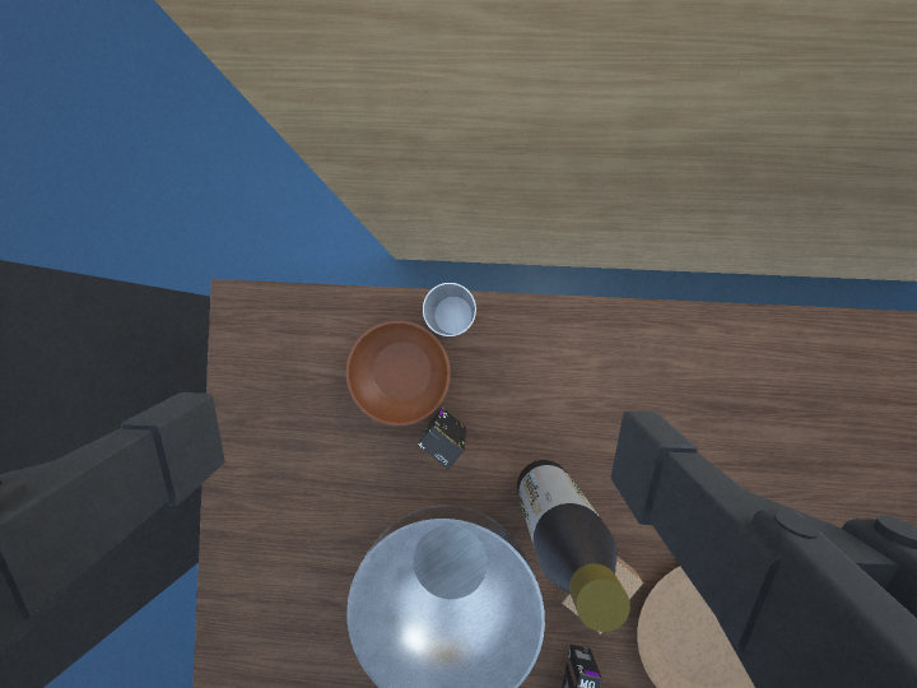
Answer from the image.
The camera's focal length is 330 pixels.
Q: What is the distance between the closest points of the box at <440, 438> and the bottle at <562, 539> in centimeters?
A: 7.3 centimeters
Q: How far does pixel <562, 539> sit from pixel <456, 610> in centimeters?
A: 19.2 centimeters
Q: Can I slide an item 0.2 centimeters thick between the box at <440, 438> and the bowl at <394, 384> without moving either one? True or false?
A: true
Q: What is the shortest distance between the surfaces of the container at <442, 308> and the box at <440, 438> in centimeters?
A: 7.3 centimeters
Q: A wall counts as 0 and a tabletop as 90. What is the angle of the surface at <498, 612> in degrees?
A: 46°
